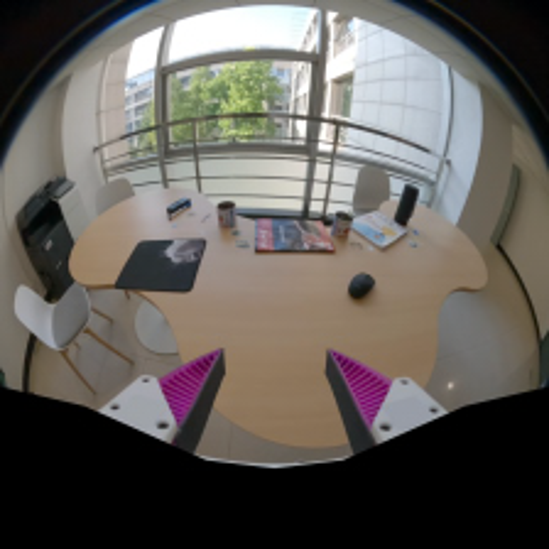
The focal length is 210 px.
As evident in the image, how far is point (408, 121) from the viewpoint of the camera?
1476 mm

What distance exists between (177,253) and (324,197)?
174.3cm

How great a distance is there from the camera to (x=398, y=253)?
0.759 meters

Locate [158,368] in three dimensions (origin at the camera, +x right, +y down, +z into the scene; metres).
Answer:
(-0.727, 0.592, 1.093)

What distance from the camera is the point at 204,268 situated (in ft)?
2.128

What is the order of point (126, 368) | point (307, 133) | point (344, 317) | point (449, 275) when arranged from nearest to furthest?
point (344, 317)
point (449, 275)
point (126, 368)
point (307, 133)

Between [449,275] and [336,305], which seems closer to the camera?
[336,305]

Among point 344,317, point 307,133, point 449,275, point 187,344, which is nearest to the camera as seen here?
point 187,344

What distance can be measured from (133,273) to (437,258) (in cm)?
122.4

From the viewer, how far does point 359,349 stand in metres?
0.474

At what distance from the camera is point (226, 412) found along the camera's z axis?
1.176 ft

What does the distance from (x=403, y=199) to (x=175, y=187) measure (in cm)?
213.7

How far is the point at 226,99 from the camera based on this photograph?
1406 millimetres

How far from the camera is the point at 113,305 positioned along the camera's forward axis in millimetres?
1390

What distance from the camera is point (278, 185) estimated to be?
2.011 metres

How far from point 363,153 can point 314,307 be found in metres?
1.897

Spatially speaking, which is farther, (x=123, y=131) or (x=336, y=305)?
(x=123, y=131)

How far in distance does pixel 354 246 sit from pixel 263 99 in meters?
1.659

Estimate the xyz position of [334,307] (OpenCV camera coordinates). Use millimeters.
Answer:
(162, 92, 564)

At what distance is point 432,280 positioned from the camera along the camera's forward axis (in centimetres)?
65.6

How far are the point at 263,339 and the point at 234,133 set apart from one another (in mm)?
1891

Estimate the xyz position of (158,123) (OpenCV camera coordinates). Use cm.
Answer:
(-115.7, -148.7, 147.0)

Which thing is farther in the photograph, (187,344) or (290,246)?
(290,246)
